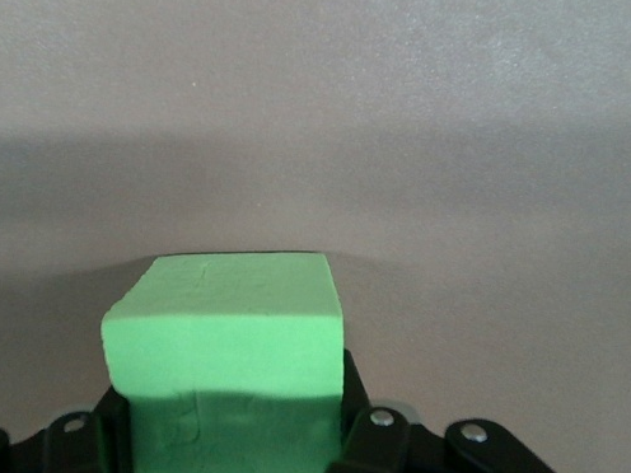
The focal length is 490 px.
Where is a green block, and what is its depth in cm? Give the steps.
Location: (223, 346)
Endpoints: (110, 373), (342, 373)
Apparent span = 342 - 110 = 232 px
Real span ~ 5.8 cm
Depth = focal length * real span / apparent span = 490 * 5.8 / 232 = 12.2 cm
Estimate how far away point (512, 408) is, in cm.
19.2
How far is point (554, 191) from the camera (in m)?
0.17
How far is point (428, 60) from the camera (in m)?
0.17
